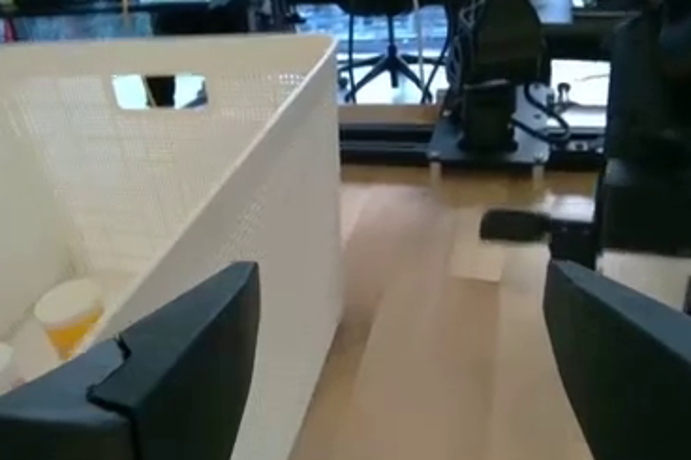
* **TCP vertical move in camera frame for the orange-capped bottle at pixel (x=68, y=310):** down
